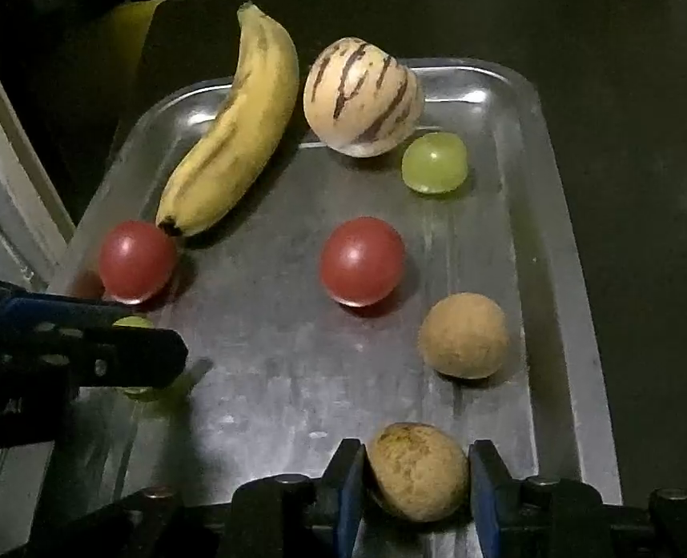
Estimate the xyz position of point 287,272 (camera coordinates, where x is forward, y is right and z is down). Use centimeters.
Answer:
(23.9, -2.3, -0.3)

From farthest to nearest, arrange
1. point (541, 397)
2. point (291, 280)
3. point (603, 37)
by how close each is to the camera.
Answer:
point (603, 37) > point (291, 280) > point (541, 397)

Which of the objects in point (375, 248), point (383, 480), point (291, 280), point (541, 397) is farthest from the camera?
point (291, 280)

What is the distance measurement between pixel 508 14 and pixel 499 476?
1.125 ft

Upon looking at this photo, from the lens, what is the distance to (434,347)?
0.600 ft

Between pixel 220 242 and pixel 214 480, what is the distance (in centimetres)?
10.9

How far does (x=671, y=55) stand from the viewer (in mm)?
317

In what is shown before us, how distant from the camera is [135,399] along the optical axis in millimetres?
209

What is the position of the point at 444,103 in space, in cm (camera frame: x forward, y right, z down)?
(29.7, 5.0, -9.1)

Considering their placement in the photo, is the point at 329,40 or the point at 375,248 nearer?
the point at 375,248

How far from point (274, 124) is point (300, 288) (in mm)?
85

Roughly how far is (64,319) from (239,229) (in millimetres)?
95

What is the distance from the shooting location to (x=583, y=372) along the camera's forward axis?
171 mm

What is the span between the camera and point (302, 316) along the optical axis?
22.3 cm

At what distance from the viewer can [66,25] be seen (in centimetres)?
144.9

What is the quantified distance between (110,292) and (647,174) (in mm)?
237

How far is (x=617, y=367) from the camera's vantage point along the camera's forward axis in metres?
0.189

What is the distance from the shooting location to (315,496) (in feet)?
0.348

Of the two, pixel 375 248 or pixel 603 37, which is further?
pixel 603 37

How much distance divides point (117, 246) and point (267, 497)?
156mm

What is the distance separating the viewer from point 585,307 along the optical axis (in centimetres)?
18.7

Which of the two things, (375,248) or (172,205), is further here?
(172,205)

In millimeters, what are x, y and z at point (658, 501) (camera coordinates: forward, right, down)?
(83, 51, 36)
